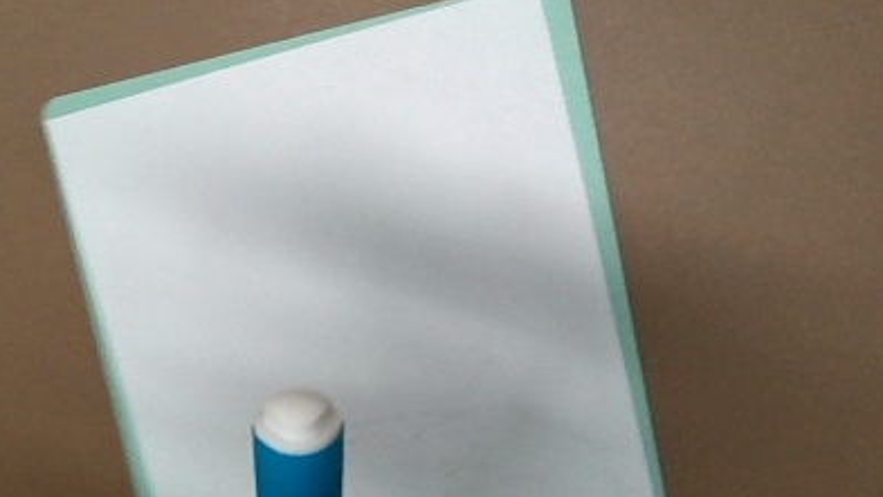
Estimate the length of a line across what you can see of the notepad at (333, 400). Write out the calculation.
Physical span ~ 22.4 cm
Endpoints: (123, 443), (637, 340)
Apparent span = sqrt((637 - 123)**2 + (443 - 340)**2) = 524 px
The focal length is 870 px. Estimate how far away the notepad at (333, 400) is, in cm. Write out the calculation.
Distance = focal length * physical span / apparent span = 870 * 22.4 / 524 = 37.2 cm
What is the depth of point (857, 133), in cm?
32.8
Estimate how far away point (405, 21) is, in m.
0.344
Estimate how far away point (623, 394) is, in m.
0.350
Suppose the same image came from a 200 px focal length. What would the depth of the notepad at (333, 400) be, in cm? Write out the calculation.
Distance = focal length * physical span / apparent span = 200 * 22.4 / 524 = 8.5 cm
